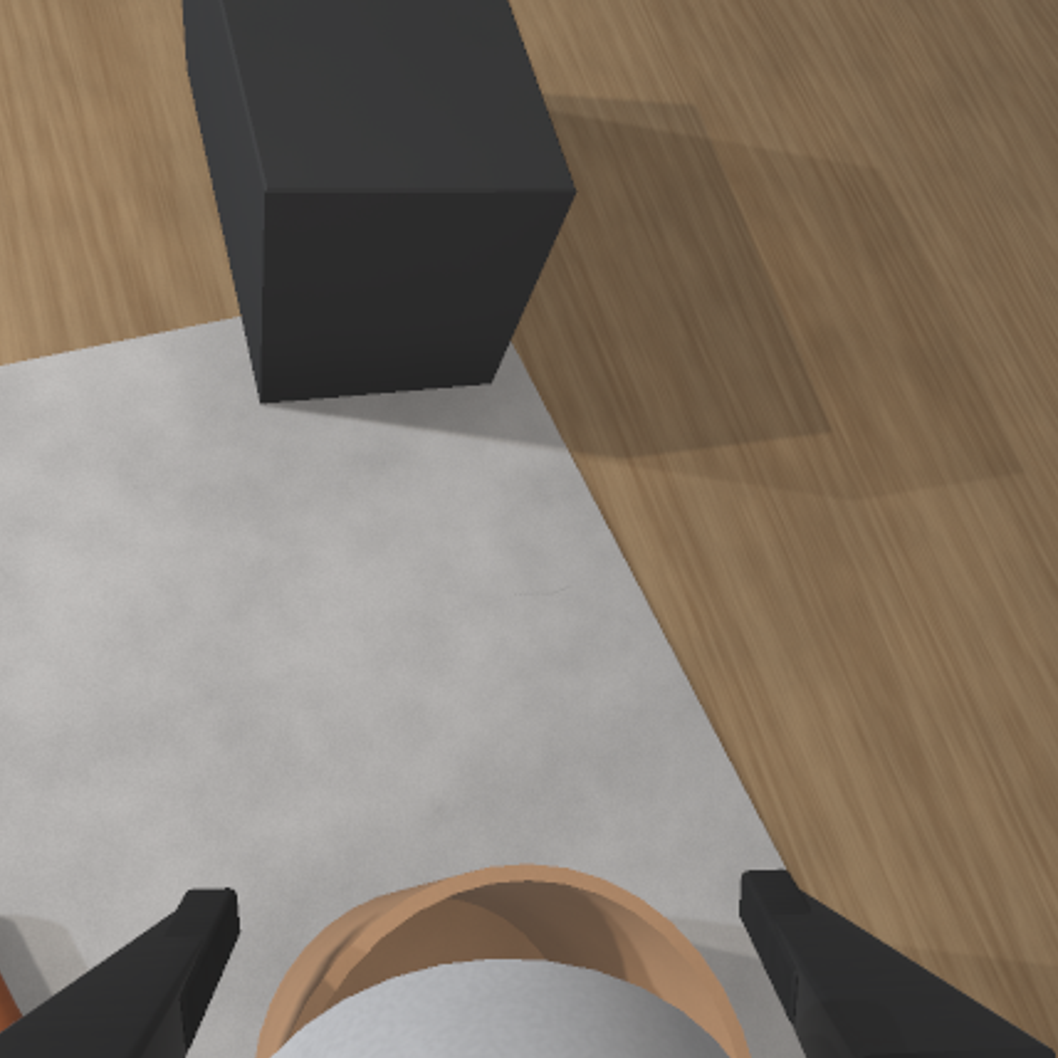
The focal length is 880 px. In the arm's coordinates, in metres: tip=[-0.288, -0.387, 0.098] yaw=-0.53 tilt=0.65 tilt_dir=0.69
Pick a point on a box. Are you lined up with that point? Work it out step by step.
Box: pixel (376, 186)
Going straight down, the gripper lands at: (400, 912)
Gap right in the picture ≈ -0.023 m
Gap up in the picture ≈ 0.172 m
Picture right, in the arm's axes = (cos(yaw), sin(yaw)) = (cos(-0.53), sin(-0.53)) = (0.863, -0.506)
Picture up, in the arm's axes = (-sin(yaw), cos(yaw)) = (0.506, 0.863)
Move = gap right × picture right + gap up × picture up = -0.023 × (0.863, -0.506) + 0.172 × (0.506, 0.863) = (0.067, 0.160) m
New position = tip + move = (-0.288, -0.387) + (0.067, 0.160) = (-0.221, -0.227) m
Length of the move = √(0.067² + 0.160²) = 0.173 m
Lined up (within 0.02 m)? 0.173 ≥ 0.02, so no
